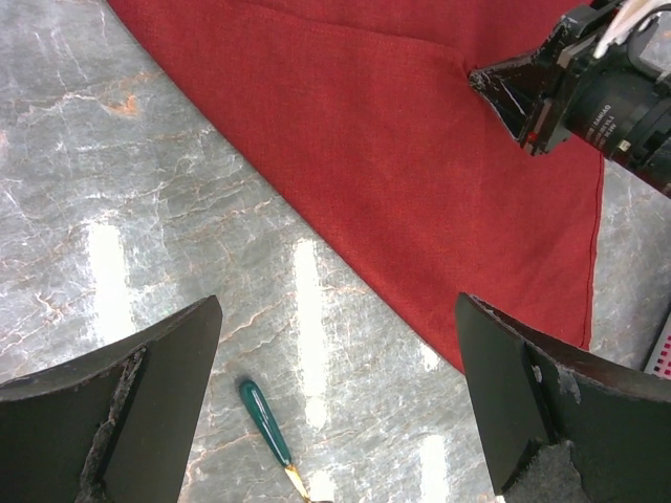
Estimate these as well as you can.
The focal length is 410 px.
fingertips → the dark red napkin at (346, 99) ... 0.22 m
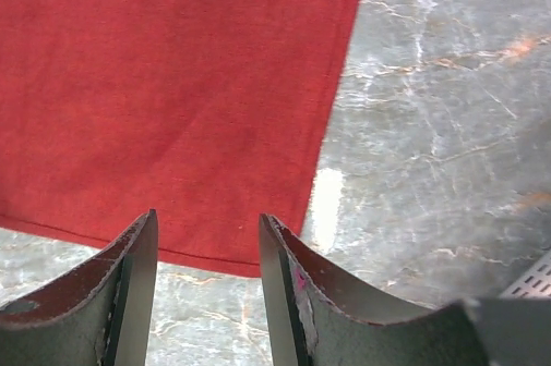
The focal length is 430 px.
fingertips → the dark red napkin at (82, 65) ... 0.22 m
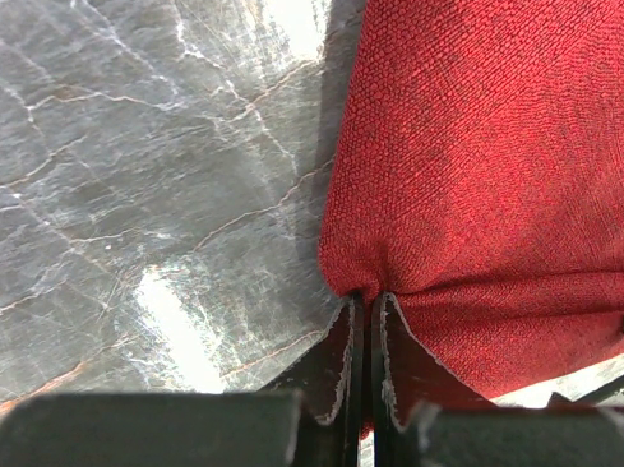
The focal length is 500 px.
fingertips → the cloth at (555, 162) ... 0.07 m
